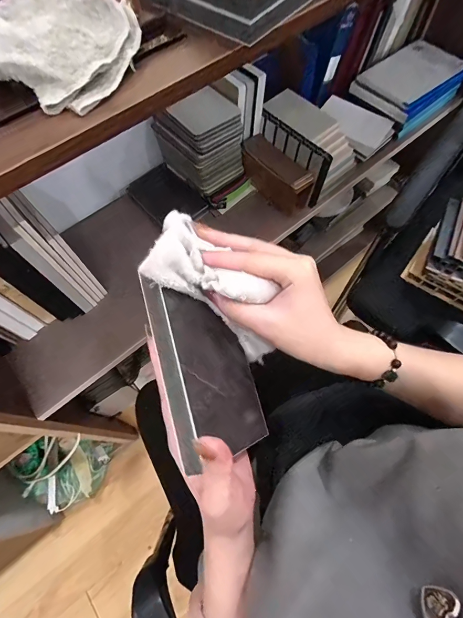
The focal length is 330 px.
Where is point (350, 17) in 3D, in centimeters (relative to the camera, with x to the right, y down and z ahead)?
(21.8, -53.2, 59.4)

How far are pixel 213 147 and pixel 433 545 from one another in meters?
0.598

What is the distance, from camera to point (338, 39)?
2.051 feet

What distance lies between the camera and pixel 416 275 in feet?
2.079

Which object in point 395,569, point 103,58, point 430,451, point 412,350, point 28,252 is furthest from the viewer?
point 28,252

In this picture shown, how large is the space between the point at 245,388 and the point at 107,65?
29.4 centimetres

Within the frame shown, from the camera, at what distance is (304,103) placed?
2.159 feet

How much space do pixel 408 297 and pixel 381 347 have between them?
46.2 centimetres

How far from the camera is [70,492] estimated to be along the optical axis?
0.787 m

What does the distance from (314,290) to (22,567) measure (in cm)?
114.3

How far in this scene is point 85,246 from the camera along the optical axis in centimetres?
70.2

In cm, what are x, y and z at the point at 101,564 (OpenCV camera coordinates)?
(-36.0, 70.7, 90.4)

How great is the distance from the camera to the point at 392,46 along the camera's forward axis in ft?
2.389

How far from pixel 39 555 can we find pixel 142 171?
1038 mm

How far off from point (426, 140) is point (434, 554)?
3.236 feet

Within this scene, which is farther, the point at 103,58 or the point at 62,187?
the point at 62,187

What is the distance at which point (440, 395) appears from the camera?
0.291m

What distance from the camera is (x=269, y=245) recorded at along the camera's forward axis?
264 mm

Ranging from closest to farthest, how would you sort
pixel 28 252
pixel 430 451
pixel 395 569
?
pixel 395 569
pixel 430 451
pixel 28 252

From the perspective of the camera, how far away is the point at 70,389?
2.155 feet

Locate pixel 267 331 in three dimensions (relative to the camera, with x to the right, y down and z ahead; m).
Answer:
(0.028, 0.018, 0.255)

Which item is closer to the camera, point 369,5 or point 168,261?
point 168,261

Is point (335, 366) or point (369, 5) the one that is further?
point (369, 5)
